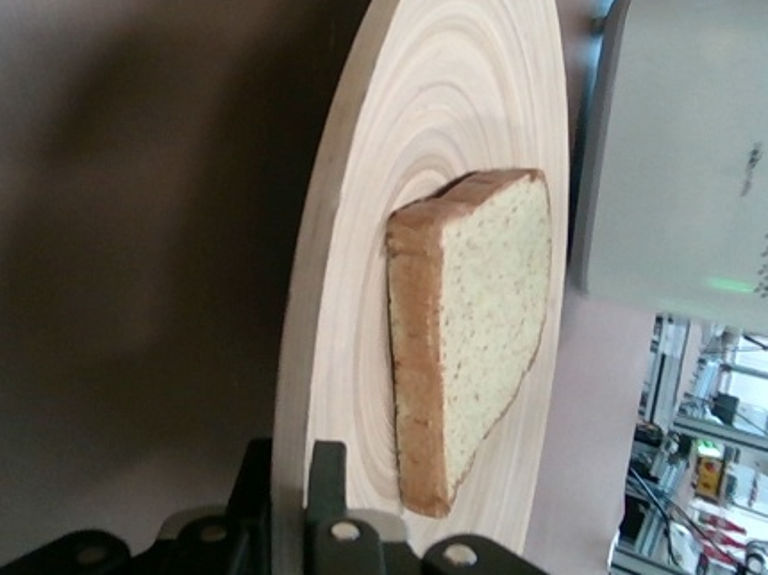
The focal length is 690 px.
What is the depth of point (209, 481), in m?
0.23
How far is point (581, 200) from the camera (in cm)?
53.0
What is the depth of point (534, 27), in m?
0.28
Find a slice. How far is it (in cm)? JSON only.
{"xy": [468, 249], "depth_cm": 23.9}
